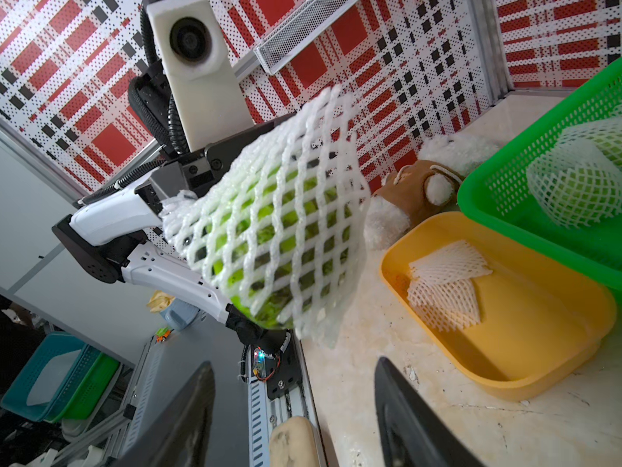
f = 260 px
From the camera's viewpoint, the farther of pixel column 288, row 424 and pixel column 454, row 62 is pixel column 454, row 62.
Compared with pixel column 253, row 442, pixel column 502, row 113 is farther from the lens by two hundred thirty-one millimetres.
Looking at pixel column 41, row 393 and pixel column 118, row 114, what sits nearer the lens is pixel column 118, row 114.
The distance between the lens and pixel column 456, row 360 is three hundred five millimetres.
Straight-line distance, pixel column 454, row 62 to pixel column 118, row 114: eight hundred thirty-six millimetres.
